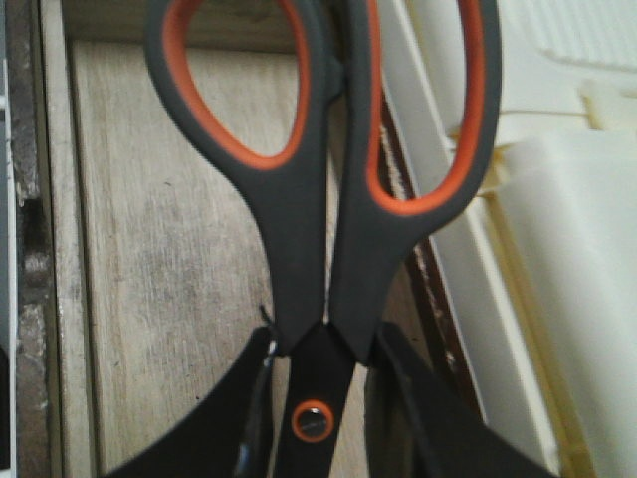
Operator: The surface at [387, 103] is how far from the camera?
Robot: About 230 mm.
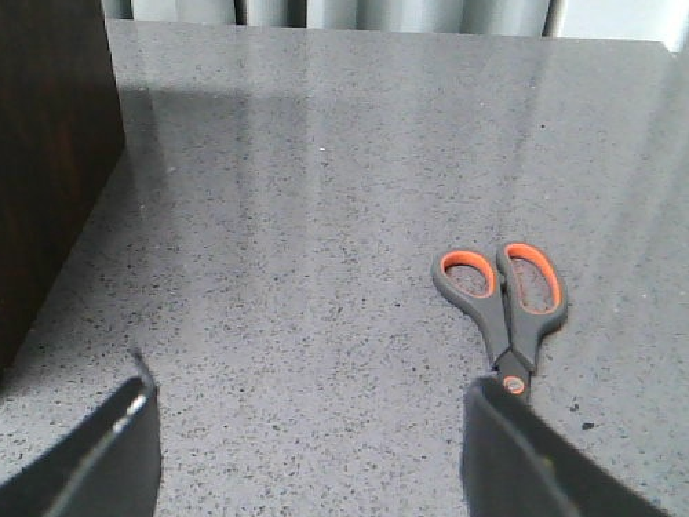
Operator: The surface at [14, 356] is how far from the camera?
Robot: About 357 mm.
